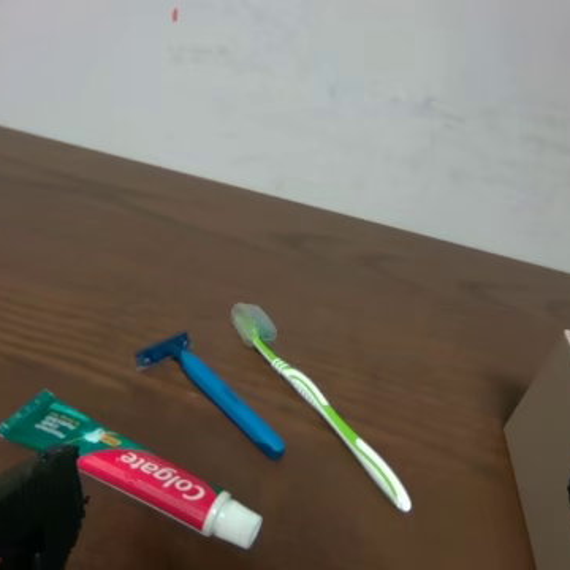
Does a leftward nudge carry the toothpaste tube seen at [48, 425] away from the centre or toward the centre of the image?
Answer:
Away from the centre
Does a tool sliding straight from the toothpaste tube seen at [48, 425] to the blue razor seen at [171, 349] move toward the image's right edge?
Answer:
Yes
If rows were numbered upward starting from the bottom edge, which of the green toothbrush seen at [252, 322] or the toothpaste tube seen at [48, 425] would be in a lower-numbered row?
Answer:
The toothpaste tube
